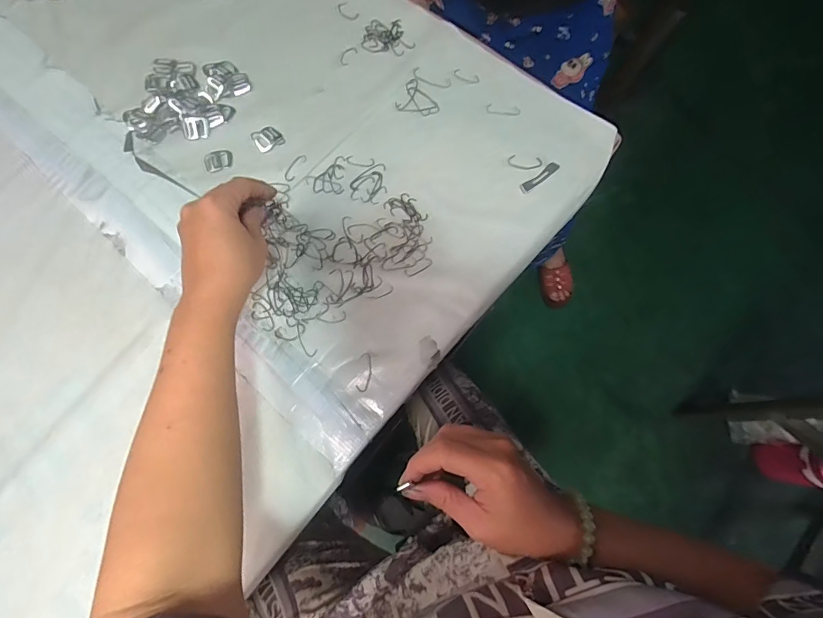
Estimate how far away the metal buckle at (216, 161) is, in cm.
51.0
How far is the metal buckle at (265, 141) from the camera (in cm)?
51.9
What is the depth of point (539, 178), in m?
0.489
